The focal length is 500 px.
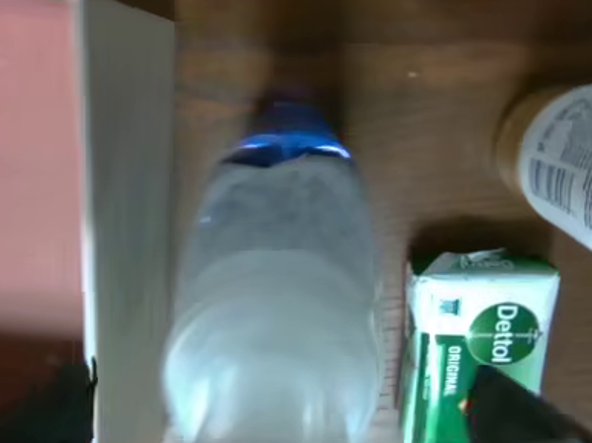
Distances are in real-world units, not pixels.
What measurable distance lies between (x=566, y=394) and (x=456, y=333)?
87mm

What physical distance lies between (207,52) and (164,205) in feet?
0.202

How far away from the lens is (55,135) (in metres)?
0.199

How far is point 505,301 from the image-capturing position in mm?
192

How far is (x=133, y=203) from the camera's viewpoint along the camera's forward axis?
0.492 ft

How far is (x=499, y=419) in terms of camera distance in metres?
0.082

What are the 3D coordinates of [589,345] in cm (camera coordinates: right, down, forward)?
(13.4, 5.7, 23.0)

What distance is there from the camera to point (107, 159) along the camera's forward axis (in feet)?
0.403

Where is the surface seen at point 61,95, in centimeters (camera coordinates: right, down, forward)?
(-9.4, -5.1, 19.4)

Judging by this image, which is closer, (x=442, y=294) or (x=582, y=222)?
(x=582, y=222)

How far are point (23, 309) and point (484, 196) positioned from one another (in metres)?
0.209

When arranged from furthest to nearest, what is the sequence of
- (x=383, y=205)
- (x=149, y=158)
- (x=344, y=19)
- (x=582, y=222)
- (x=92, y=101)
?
1. (x=383, y=205)
2. (x=344, y=19)
3. (x=149, y=158)
4. (x=582, y=222)
5. (x=92, y=101)

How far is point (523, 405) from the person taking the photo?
0.076m

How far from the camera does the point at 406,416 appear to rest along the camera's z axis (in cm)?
21.3

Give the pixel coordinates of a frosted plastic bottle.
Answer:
[273,255]

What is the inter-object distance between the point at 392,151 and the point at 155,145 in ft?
0.306

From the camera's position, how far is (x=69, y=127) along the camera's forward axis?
198mm
